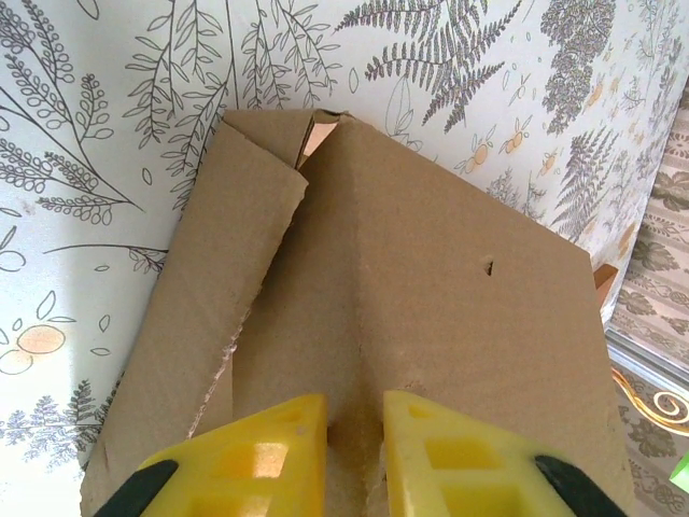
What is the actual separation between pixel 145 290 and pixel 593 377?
24.4 cm

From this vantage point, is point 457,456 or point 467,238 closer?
point 457,456

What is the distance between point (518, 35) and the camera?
21.3 centimetres

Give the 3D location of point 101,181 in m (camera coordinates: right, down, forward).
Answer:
(-0.073, -0.023, 0.123)

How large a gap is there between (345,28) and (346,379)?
12.2 centimetres

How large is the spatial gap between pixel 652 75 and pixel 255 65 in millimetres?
374

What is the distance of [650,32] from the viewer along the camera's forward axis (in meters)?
0.311

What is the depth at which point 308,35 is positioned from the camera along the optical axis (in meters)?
0.142

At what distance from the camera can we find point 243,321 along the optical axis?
0.388 ft

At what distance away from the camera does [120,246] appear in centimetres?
13.6

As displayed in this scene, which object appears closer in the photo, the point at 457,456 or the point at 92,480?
the point at 457,456

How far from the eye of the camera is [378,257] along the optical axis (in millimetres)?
111

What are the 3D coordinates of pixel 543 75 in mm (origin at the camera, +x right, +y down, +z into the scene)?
(115, -108, 246)

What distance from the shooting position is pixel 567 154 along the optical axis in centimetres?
32.0

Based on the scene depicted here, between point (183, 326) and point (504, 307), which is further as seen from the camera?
point (504, 307)

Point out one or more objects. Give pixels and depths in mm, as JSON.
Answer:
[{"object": "paper box", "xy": [431, 279], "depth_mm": 129}]

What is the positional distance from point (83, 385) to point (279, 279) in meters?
0.093

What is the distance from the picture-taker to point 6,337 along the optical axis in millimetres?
127
